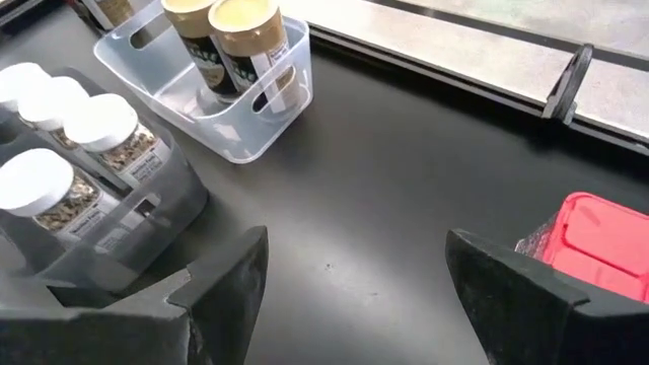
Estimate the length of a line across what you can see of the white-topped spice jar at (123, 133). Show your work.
True size ≈ 4.1 cm
Endpoints: (100, 160), (138, 117)
Apparent size = sqrt((138 - 100)^2 + (160 - 117)^2) = 57 px
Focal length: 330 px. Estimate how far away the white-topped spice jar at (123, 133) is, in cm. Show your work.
Depth = focal length * true size / apparent size = 330 * 4.1 / 57 = 23.7 cm
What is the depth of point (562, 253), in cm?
18.2
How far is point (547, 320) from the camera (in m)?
0.066
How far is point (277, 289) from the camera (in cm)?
27.5
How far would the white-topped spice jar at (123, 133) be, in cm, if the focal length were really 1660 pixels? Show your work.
Depth = focal length * true size / apparent size = 1660 * 4.1 / 57 = 119.4 cm
